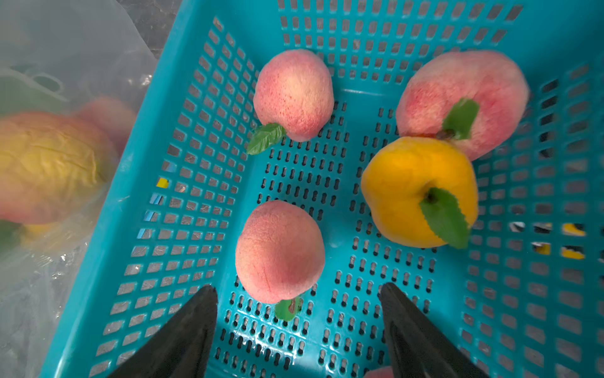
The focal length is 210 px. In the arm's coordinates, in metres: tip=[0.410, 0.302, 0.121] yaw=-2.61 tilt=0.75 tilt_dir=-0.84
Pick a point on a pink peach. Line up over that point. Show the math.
Pink peach: at (279, 252)
Going straight down, the gripper lands at: (313, 283)
Offset right in the image ≈ -0.020 m
Offset up in the image ≈ 0.020 m
Image right, in the arm's axes = (cos(yaw), sin(yaw)) = (cos(-2.61), sin(-2.61)) = (-0.862, -0.507)
Image up, in the arm's axes = (-sin(yaw), cos(yaw)) = (0.507, -0.862)
Move = offset right × image right + offset up × image up = -0.020 × (-0.862, -0.507) + 0.020 × (0.507, -0.862) = (0.027, -0.007) m
Target = tip + move = (0.410, 0.302) + (0.027, -0.007) = (0.437, 0.295) m
Distance to move = √(0.027² + (-0.007)²) = 0.028 m
Lined up to begin with (within 0.02 m)? 0.028 ≥ 0.02, so no
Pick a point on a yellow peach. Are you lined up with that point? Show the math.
Yellow peach: at (402, 183)
Going straight down, the gripper lands at: (313, 283)
Offset right in the image ≈ 0.062 m
Offset up in the image ≈ 0.061 m
Image right, in the arm's axes = (cos(yaw), sin(yaw)) = (cos(-2.61), sin(-2.61)) = (-0.862, -0.507)
Image up, in the arm's axes = (-sin(yaw), cos(yaw)) = (0.507, -0.862)
Move = offset right × image right + offset up × image up = 0.062 × (-0.862, -0.507) + 0.061 × (0.507, -0.862) = (-0.023, -0.084) m
Target = tip + move = (0.410, 0.302) + (-0.023, -0.084) = (0.387, 0.218) m
Distance to move = √((-0.023)² + (-0.084)²) = 0.087 m
Lined up (within 0.02 m)? 0.087 ≥ 0.02, so no
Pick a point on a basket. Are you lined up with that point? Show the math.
Basket: at (196, 98)
Going straight down, the gripper lands at: (313, 283)
Offset right in the image ≈ -0.079 m
Offset up in the image ≈ 0.118 m
Image right, in the arm's axes = (cos(yaw), sin(yaw)) = (cos(-2.61), sin(-2.61)) = (-0.862, -0.507)
Image up, in the arm's axes = (-sin(yaw), cos(yaw)) = (0.507, -0.862)
Move = offset right × image right + offset up × image up = -0.079 × (-0.862, -0.507) + 0.118 × (0.507, -0.862) = (0.128, -0.062) m
Target = tip + move = (0.410, 0.302) + (0.128, -0.062) = (0.538, 0.240) m
Distance to move = √(0.128² + (-0.062)²) = 0.142 m
Lined up (within 0.02 m)? 0.142 ≥ 0.02, so no
